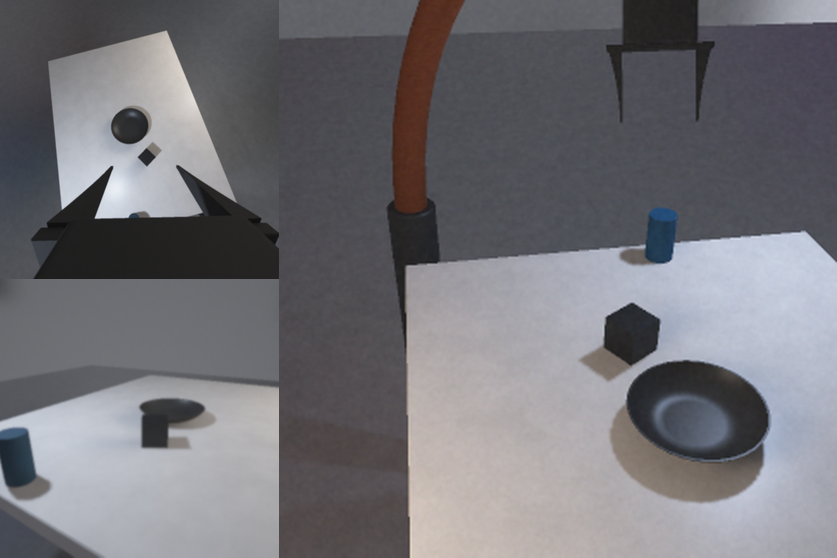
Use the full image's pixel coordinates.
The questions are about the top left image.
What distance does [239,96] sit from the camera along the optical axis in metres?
1.218

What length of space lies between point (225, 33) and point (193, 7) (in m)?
0.645

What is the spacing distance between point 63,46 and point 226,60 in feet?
7.597

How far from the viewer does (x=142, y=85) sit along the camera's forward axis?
0.535 metres

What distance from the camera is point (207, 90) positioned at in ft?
4.106

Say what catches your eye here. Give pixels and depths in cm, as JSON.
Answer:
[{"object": "bowl", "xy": [129, 126], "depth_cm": 49.2}, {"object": "cube", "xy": [146, 157], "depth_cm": 41.1}]

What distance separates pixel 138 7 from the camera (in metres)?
1.568

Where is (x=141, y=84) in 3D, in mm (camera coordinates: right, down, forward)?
(12, -292, 536)

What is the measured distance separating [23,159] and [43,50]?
5.242ft

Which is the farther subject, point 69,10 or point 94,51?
point 69,10

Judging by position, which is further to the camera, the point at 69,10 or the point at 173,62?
the point at 69,10

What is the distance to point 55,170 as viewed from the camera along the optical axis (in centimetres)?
115.3

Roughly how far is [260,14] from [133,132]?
265.6cm

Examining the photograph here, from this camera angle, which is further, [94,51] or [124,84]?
[94,51]

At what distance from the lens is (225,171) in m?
1.069

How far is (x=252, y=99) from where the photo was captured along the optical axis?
1.204m

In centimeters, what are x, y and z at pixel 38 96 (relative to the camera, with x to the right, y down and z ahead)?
(-135.5, -57.2, 134.7)

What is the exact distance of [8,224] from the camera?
106.8cm
